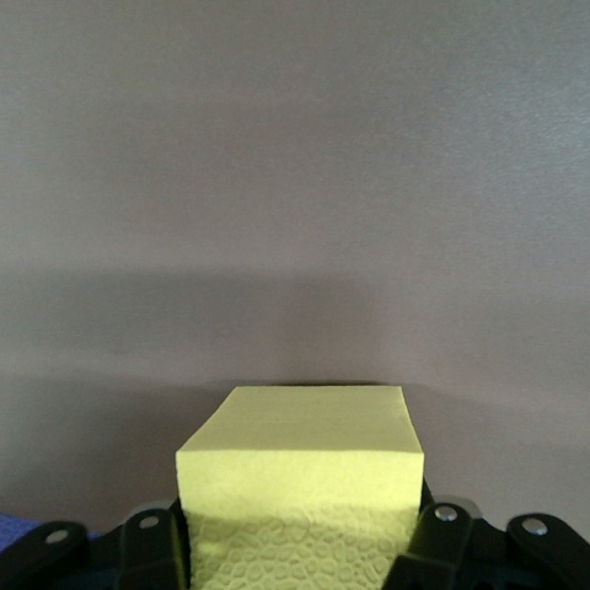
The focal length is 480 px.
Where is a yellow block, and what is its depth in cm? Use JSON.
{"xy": [300, 478], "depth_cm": 11.3}
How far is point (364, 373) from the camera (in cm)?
18.5
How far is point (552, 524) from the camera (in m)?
0.105
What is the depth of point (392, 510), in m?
0.115
